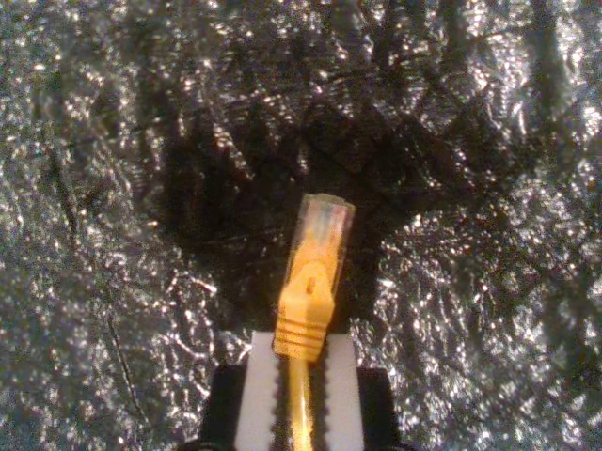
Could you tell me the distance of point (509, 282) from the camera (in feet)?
0.487

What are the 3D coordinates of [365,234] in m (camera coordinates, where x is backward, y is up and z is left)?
(-0.142, -0.003, -0.014)

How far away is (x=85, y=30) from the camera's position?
0.121m

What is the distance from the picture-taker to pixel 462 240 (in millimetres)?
143

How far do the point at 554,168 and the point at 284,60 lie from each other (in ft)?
0.224

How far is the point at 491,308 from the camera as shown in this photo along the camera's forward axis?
5.95 inches

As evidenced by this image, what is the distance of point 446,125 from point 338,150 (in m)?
0.025

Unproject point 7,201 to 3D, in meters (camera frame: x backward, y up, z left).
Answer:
(-0.134, 0.005, 0.070)

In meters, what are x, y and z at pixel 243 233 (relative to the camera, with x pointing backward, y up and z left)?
(-0.140, -0.002, 0.016)

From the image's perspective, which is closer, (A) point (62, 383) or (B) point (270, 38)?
(B) point (270, 38)

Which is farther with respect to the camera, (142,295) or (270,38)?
(142,295)

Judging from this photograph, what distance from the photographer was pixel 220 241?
0.141 metres

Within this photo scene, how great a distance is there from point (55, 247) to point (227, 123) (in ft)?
0.170

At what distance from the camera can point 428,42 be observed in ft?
0.409

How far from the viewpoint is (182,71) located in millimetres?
125

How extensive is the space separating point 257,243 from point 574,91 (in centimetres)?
8.1

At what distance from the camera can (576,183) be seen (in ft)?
0.454

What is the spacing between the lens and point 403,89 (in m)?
0.129

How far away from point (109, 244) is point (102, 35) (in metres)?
0.049

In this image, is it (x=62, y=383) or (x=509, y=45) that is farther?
(x=62, y=383)

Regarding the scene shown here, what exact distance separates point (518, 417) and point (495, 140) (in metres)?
0.083
